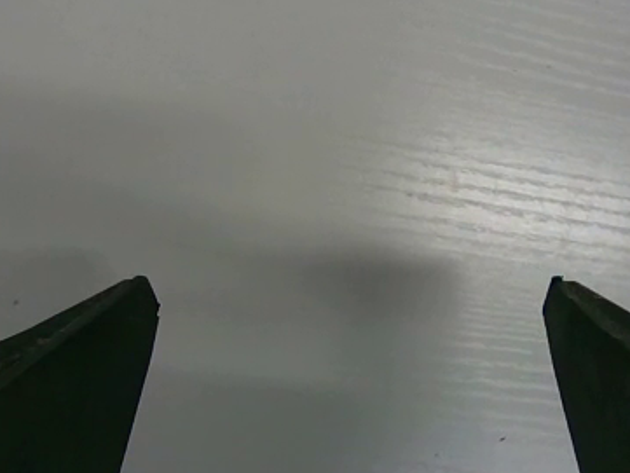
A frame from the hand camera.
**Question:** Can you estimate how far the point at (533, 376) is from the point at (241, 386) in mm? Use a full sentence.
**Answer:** From the point at (241, 386) to the point at (533, 376) it is 84 millimeters.

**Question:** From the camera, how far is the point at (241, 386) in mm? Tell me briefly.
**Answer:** The depth at the point at (241, 386) is 195 millimeters.

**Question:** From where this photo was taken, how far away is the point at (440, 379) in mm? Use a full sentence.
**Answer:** Measured from the camera, the point at (440, 379) is 196 millimeters away.

